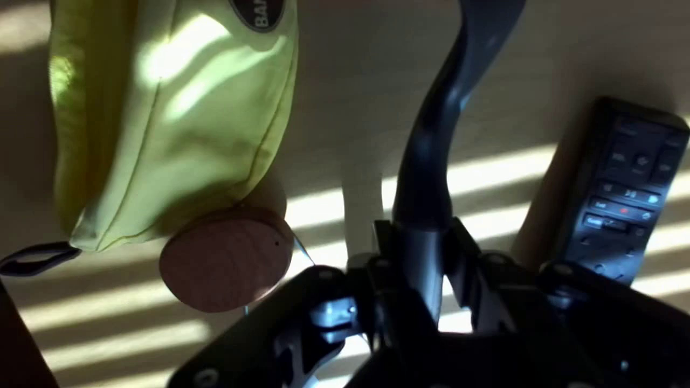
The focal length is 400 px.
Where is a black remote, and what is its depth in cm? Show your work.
Position in the image: (636, 144)
Edges: (576, 177), (663, 203)
Apparent size = √((663 − 576)² + (203 − 177)²) = 91 px
Physical size ≈ 4.4 cm
Distance from the camera = focal length × physical size / apparent size = 400 × 4.4 / 91 = 19.3 cm
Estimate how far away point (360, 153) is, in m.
0.21
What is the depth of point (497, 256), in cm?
13.0
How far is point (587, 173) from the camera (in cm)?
19.9
